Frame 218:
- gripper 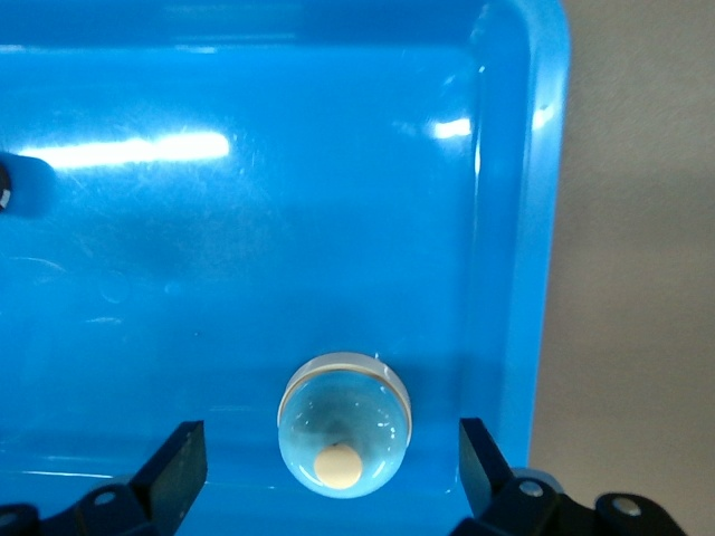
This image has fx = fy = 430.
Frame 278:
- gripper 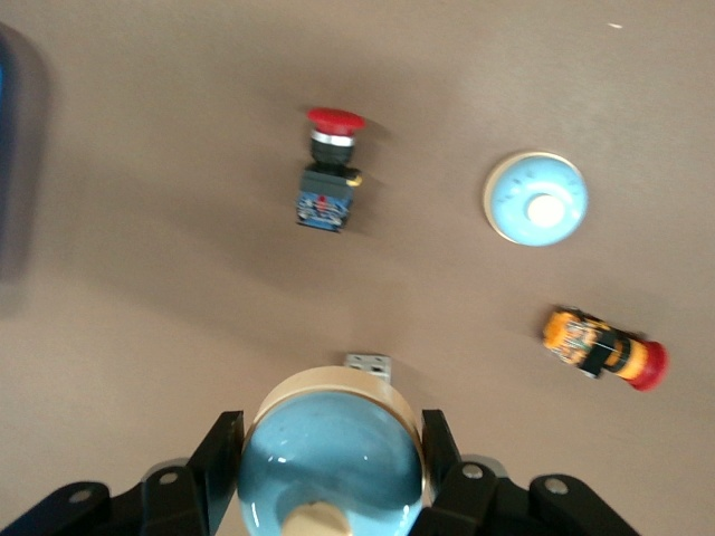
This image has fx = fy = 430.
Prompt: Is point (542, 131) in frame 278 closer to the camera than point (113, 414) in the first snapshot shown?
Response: No.

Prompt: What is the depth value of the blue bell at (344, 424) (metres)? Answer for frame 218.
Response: 0.178 m.

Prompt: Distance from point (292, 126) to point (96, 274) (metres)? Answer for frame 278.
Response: 0.223 m.

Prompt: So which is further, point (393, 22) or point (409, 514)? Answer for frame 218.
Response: Point (409, 514).

